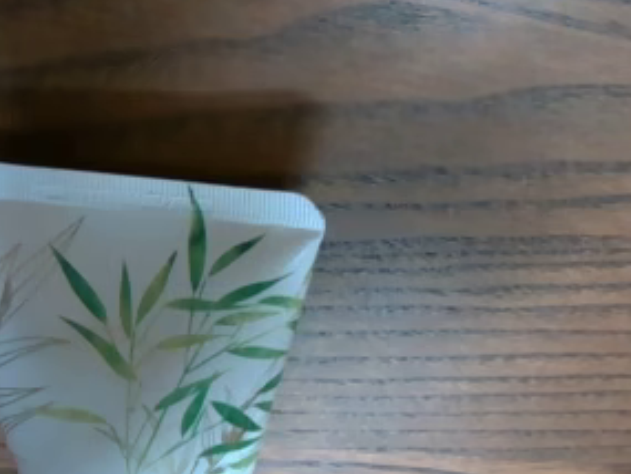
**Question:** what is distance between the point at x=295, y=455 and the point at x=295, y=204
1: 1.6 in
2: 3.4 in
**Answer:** 2

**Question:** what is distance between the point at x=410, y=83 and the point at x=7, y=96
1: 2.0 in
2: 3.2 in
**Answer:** 2

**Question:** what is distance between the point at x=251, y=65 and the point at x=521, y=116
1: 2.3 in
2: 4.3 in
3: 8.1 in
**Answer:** 1

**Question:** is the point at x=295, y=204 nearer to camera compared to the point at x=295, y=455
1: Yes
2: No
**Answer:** 1

